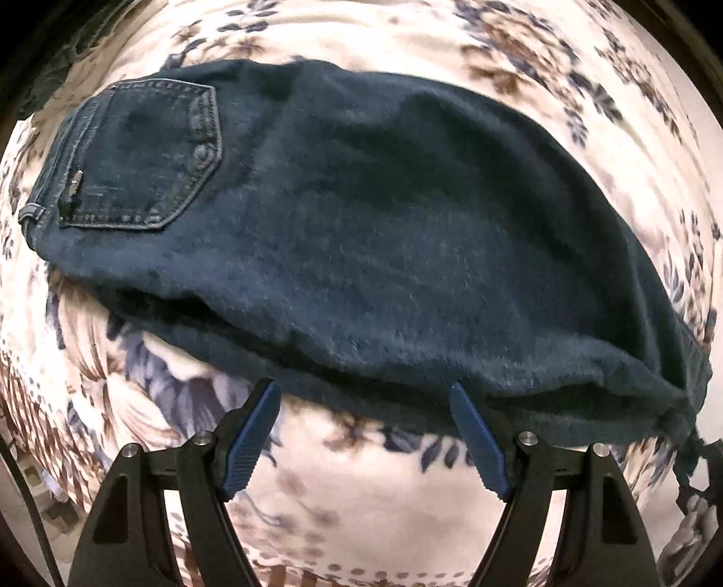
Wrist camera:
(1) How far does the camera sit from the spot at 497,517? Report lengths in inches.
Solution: 5.5 inches.
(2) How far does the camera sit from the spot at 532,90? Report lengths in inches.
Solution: 7.9 inches.
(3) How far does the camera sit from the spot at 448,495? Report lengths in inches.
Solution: 5.6 inches.
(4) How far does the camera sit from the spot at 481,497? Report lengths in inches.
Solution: 5.6 inches.
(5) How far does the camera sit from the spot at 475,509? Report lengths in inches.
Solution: 5.5 inches.
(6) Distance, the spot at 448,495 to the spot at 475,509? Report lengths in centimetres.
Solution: Roughly 2.6 centimetres in a straight line.
